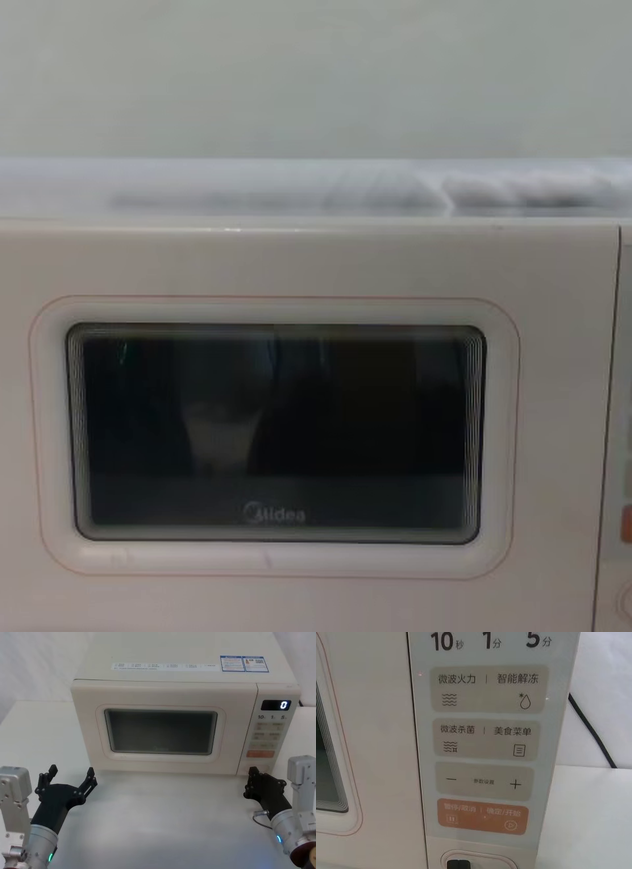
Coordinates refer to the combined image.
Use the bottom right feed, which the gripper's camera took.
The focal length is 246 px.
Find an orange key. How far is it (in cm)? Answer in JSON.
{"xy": [483, 817], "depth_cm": 15.8}
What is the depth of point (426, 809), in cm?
16.6
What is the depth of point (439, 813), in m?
0.17
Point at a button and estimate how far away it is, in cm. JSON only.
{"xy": [496, 866], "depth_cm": 17.7}
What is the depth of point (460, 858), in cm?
18.0
